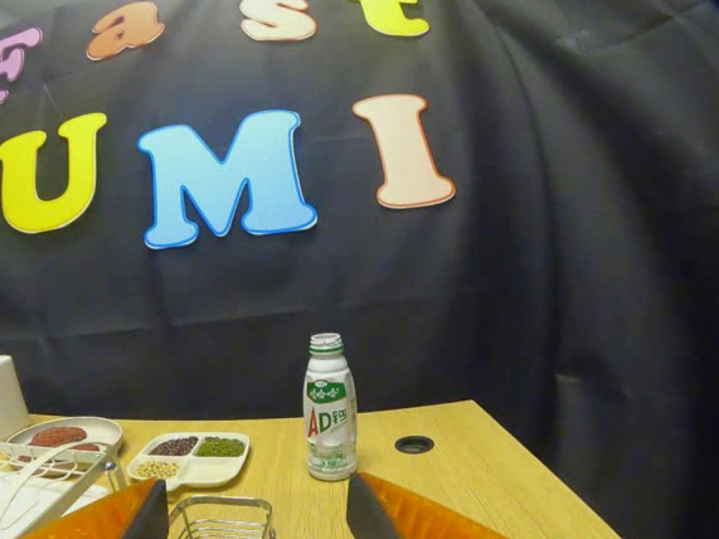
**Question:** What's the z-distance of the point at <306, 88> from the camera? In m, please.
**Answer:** 0.781 meters.

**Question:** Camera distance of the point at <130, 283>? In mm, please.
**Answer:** 690 millimeters.

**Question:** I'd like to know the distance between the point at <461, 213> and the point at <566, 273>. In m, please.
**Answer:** 0.253 meters.

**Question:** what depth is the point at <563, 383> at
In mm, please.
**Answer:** 746 millimeters.

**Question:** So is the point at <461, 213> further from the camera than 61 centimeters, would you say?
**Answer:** Yes.

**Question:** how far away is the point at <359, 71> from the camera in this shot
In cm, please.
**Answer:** 80.5 centimeters.

